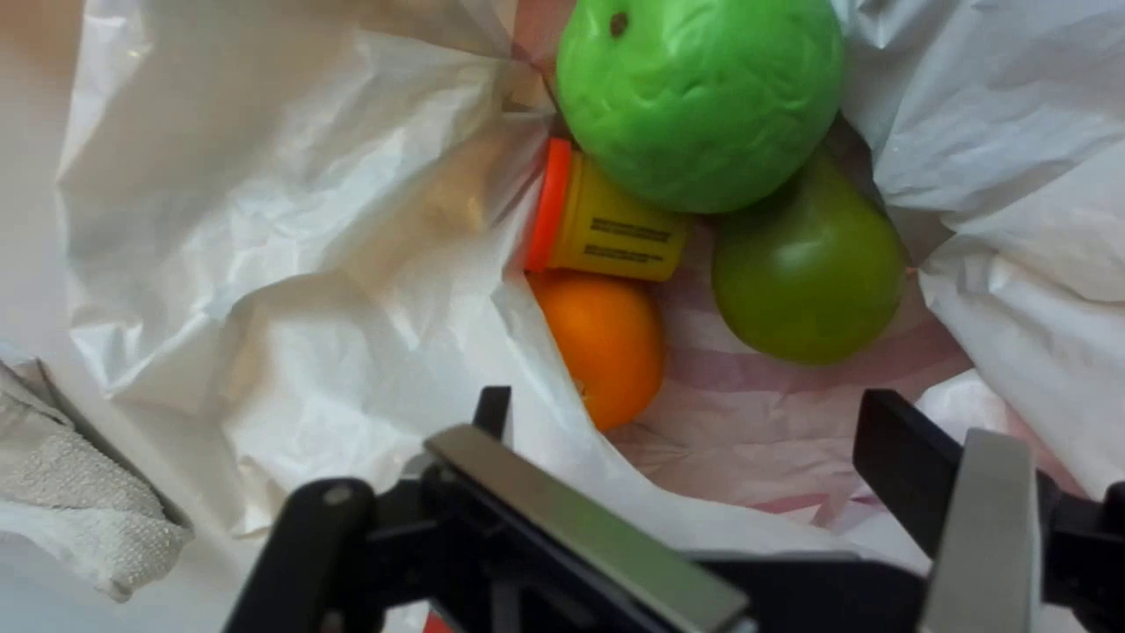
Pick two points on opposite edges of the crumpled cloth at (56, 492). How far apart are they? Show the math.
Physical span ≈ 7.9 cm
Endpoints: (14, 533), (100, 451)
Span in pixels = sqrt((100 - 14)^2 + (533 - 451)^2) = 119 px
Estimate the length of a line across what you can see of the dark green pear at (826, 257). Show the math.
Physical span ≈ 6.5 cm
Endpoints: (728, 327), (886, 215)
Span in pixels = sqrt((886 - 728)^2 + (327 - 215)^2) = 194 px
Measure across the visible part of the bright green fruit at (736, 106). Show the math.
Physical span ≈ 7.9 cm
Endpoints: (559, 106), (838, 106)
Span in pixels = 838 - 559 = 279 px
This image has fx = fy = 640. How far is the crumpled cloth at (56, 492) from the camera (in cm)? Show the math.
Depth = focal length * physical span / span in pixels = 640 * 7.9 / 119 = 42.5 cm
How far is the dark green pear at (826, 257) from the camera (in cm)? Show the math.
Depth = focal length * physical span / span in pixels = 640 * 6.5 / 194 = 21.4 cm
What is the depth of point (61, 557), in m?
0.432
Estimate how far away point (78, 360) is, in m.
0.403
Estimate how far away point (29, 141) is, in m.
0.314
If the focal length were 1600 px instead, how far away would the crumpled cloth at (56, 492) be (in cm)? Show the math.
Depth = focal length * physical span / span in pixels = 1600 * 7.9 / 119 = 106.2 cm
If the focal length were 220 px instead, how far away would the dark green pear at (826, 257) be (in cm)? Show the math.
Depth = focal length * physical span / span in pixels = 220 * 6.5 / 194 = 7.4 cm
